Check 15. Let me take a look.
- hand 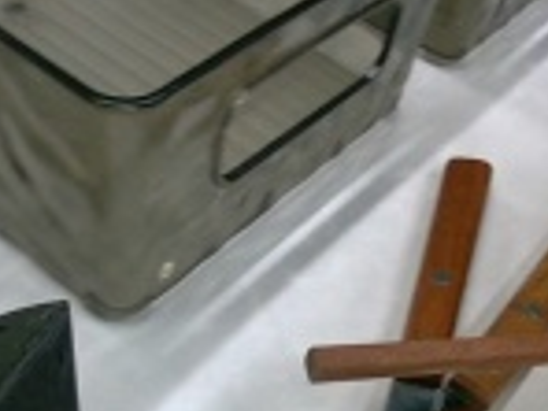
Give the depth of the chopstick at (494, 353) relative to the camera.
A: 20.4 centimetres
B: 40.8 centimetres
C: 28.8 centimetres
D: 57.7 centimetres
A
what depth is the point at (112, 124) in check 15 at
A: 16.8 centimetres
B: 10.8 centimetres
A
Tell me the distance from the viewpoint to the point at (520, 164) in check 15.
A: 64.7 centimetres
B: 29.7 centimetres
B
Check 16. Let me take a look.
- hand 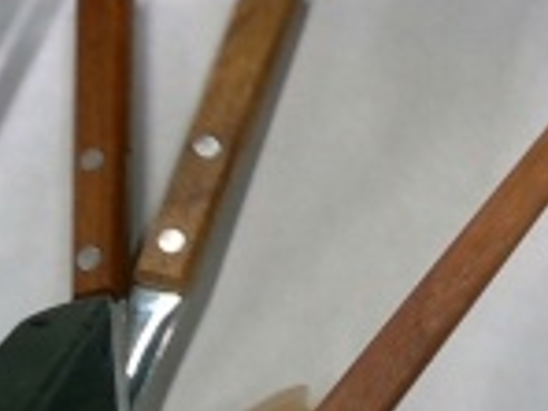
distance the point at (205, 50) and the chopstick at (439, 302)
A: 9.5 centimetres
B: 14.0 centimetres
B
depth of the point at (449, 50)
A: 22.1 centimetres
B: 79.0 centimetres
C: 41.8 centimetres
A
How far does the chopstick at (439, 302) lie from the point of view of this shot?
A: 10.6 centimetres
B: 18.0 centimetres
A
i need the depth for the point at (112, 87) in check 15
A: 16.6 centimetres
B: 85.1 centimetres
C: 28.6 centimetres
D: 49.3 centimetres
C
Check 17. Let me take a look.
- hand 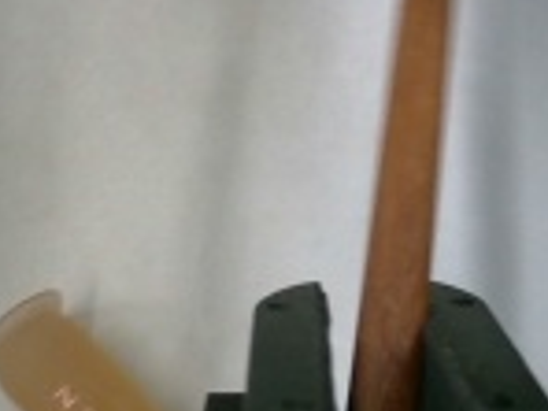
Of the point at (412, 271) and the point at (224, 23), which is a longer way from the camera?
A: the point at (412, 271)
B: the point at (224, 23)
B
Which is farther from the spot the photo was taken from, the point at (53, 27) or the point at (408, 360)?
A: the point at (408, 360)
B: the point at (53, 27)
B
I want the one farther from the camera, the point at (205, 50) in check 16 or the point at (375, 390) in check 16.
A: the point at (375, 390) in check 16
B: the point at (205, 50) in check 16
B
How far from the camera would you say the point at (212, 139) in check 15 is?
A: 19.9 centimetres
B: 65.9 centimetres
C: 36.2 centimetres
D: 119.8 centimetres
A
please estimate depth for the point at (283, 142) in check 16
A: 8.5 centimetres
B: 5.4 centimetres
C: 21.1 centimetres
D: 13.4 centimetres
C
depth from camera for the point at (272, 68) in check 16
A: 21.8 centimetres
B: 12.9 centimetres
A
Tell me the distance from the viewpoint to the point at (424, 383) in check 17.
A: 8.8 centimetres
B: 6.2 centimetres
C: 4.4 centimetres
A
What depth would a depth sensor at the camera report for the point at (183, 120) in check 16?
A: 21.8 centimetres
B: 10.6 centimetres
A
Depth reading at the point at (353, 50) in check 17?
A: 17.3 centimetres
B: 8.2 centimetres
A
